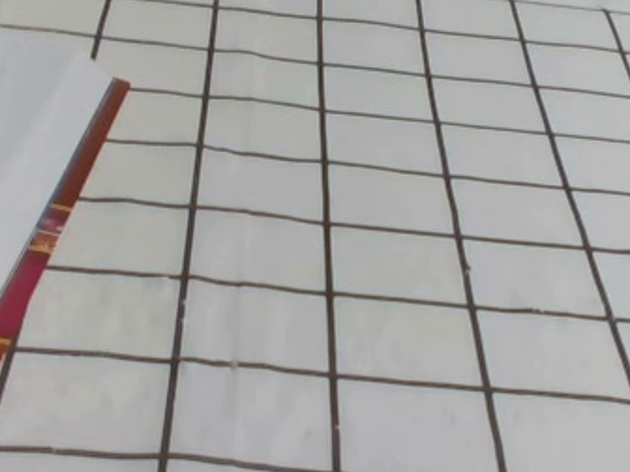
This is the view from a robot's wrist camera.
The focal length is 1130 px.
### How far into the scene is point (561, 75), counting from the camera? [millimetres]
The depth is 522 mm.

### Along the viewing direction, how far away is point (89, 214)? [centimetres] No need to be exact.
I'd estimate 39 cm.

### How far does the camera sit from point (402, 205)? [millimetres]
Its depth is about 422 mm.

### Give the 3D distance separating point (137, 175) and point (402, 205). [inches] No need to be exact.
Looks like 4 in.

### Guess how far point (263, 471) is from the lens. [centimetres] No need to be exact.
31 cm from the camera.

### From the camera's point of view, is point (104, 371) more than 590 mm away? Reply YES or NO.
NO

